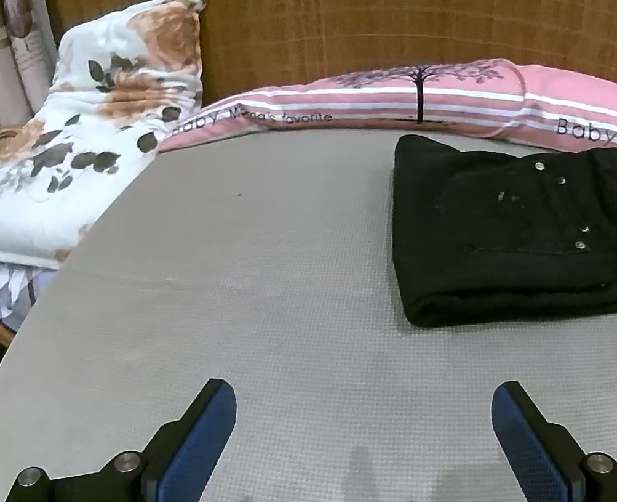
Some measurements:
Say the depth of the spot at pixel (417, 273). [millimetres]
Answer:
272 millimetres
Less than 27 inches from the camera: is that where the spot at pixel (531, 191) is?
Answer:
Yes
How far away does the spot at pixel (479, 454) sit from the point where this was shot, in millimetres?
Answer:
193 millimetres
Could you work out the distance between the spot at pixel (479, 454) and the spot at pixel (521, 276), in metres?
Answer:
0.133 metres
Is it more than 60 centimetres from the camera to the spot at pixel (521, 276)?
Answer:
No
